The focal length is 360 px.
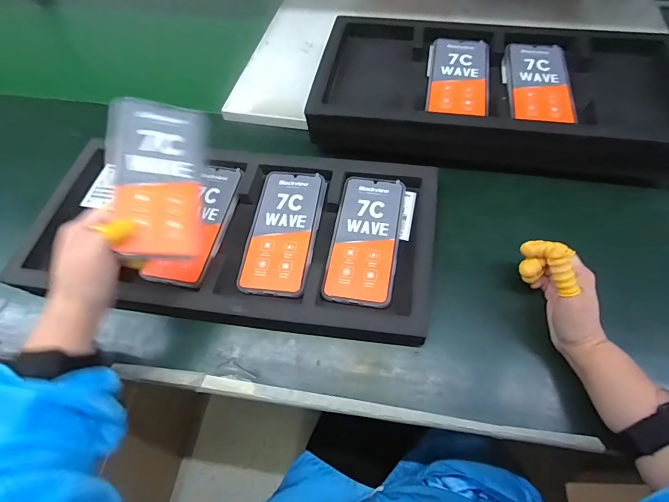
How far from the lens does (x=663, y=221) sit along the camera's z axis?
42.2 cm

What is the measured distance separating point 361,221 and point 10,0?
1401mm

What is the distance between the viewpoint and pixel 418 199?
1.485 feet

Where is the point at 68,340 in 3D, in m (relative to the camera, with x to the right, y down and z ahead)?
(-0.218, 0.074, 0.322)

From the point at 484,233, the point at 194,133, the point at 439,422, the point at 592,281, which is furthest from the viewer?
the point at 484,233

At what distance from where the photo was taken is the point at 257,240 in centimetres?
44.2

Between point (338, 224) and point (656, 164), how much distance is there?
0.384m

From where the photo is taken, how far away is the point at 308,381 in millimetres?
385

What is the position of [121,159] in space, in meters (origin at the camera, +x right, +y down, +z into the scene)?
(-0.205, -0.089, 0.369)

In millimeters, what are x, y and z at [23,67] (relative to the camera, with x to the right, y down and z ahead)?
(-1009, -599, 1262)

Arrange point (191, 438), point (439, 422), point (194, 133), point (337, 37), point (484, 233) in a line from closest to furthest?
point (439, 422)
point (194, 133)
point (484, 233)
point (337, 37)
point (191, 438)

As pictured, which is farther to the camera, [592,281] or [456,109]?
[456,109]

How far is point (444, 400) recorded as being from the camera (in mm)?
360

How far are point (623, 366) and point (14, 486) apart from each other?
478 mm

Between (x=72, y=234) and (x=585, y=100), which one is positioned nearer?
(x=72, y=234)

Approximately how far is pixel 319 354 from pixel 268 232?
0.157 m

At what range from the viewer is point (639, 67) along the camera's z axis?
45.4 centimetres

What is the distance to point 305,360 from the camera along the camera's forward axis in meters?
0.395

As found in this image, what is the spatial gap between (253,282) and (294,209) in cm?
10.4

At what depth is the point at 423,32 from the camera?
507 mm

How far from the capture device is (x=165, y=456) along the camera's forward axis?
1033 millimetres

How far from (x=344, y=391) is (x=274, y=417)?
730mm

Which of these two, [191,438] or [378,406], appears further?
[191,438]
